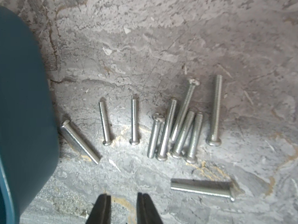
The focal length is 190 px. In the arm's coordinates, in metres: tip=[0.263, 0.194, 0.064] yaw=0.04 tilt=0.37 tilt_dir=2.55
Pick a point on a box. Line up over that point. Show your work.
Box: pixel (6, 92)
Where the gripper would land: (147, 151)
Error right in the picture: about -0.074 m
Error up in the picture: about 0.047 m
Picture right, in the arm's axes = (cos(yaw), sin(yaw)) = (cos(0.04), sin(0.04)) = (0.999, 0.040)
Picture up, in the arm's axes = (-sin(yaw), cos(yaw)) = (-0.040, 0.999)
Move = error right * picture right + error up * picture up = -0.074 * (0.999, 0.040) + 0.047 * (-0.040, 0.999) = (-0.076, 0.044) m
Target = tip + move = (0.263, 0.194) + (-0.076, 0.044) = (0.187, 0.238) m
Distance to move = sqrt((-0.076)^2 + 0.044^2) = 0.088 m
Lined up before the move (within 0.02 m)? 0.088 >= 0.02, so no
